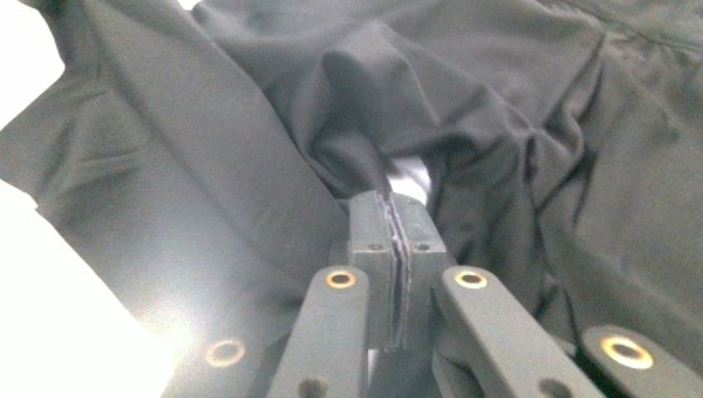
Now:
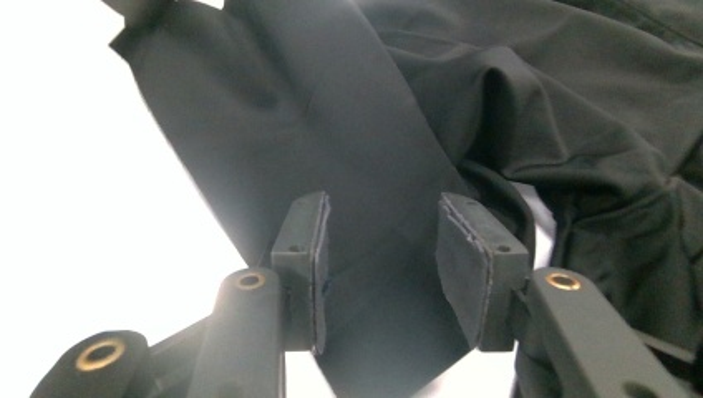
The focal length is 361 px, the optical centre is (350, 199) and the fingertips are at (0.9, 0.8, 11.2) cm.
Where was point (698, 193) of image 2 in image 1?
[556, 144]
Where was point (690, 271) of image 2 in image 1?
[535, 220]
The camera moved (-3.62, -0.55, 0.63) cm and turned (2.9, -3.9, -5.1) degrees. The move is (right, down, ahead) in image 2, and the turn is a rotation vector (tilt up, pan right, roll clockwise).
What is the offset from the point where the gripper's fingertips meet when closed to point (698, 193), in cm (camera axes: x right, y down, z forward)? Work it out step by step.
Match in image 1: (556, 144)
Lens distortion: small
Corrected for the turn = (556, 144) rotated by (-2.9, 3.9, 5.1) degrees = (592, 181)
Parallax in x = 592 - 698 = -106 px
Pixels from centre = 592 - 350 = 242 px
Depth = (focal length × move right - pixels from centre × move ahead) / parallax = (361 × (-3.62) - 242 × 0.63) / (-106) = (-1306.82 - 152.46) / (-106) = -1459.28 / (-106) = 13.8 cm
Right of the camera ≈ 13.5 cm
Down from the camera ≈ -0.3 cm
Offset = (right, down, depth) - fingertips = (13.5, -0.3, 13.8) - (0.9, 0.8, 11.2) = (12.6, -1.1, 2.6) cm
Is that point where the fingertips would close? no
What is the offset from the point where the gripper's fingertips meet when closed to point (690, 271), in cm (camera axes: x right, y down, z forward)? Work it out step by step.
Match in image 1: (535, 220)
Lens distortion: small
Corrected for the turn = (535, 220) rotated by (-2.9, 3.9, 5.1) degrees = (565, 258)
Parallax in x = 565 - 690 = -125 px
Pixels from centre = 565 - 350 = 215 px
Depth = (focal length × move right - pixels from centre × move ahead) / parallax = (361 × (-3.62) - 215 × 0.63) / (-125) = (-1306.82 - 135.45) / (-125) = -1442.27 / (-125) = 11.5 cm
Right of the camera = (x - centre x) × depth / focal length = (690 - 350) × 11.5 / 361 = 10.8 cm
Down from the camera = (y - centre y) × depth / focal length = (271 - 199) × 11.5 / 361 = 2.3 cm
Offset = (right, down, depth) - fingertips = (10.8, 2.3, 11.5) - (0.9, 0.8, 11.2) = (9.9, 1.5, 0.3) cm
Is that point where the fingertips would close? no
